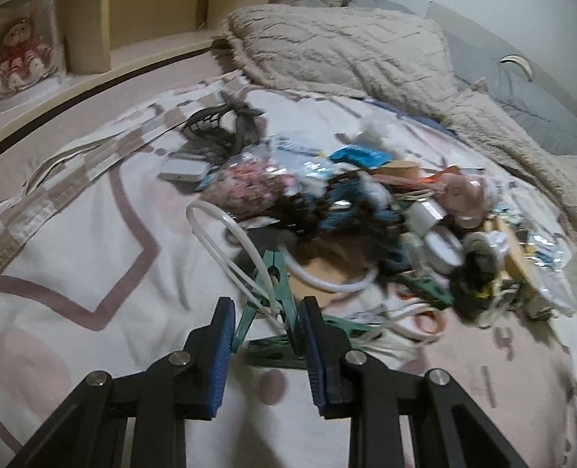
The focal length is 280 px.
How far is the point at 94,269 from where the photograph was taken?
143 millimetres

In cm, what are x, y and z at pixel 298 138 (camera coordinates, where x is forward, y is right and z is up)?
(32.2, 1.3, 11.5)

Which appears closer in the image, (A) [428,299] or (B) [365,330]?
(B) [365,330]

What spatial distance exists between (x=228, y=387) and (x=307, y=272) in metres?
0.091

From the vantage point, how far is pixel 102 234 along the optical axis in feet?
0.524

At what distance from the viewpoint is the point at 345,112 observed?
0.436 m

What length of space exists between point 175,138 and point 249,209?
0.127 meters

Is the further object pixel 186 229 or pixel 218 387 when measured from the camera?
pixel 186 229

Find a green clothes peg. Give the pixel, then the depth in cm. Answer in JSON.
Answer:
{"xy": [281, 287], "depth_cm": 12.5}

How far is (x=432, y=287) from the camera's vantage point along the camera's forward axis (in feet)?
0.647

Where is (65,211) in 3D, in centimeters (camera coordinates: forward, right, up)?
(15.0, -15.6, 1.7)

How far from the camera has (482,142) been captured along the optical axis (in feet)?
1.605

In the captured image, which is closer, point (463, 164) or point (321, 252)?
point (321, 252)

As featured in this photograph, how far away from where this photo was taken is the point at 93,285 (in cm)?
13.8

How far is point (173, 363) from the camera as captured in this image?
7.3cm

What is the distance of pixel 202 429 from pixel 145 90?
471mm

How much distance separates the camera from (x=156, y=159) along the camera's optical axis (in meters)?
0.227

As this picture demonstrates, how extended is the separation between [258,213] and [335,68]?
424 millimetres
